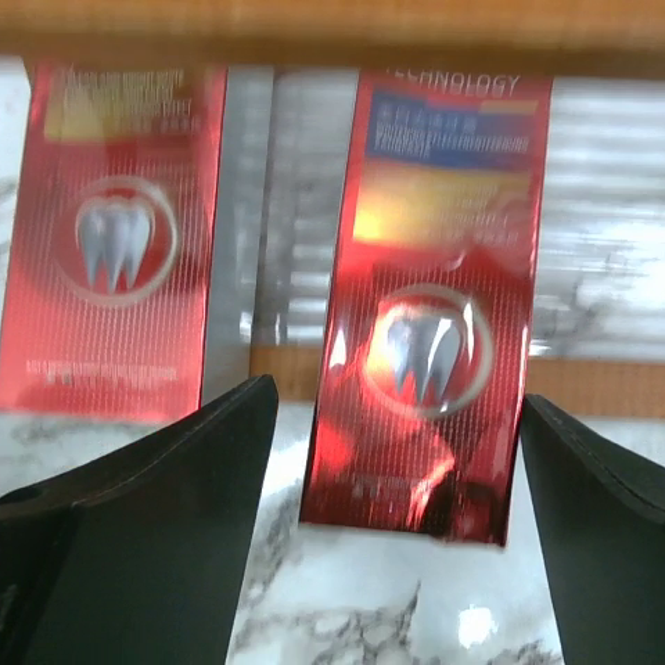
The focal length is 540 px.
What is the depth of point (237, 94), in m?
0.154
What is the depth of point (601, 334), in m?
0.208
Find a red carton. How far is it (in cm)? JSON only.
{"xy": [421, 381], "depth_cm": 14.3}
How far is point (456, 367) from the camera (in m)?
0.143
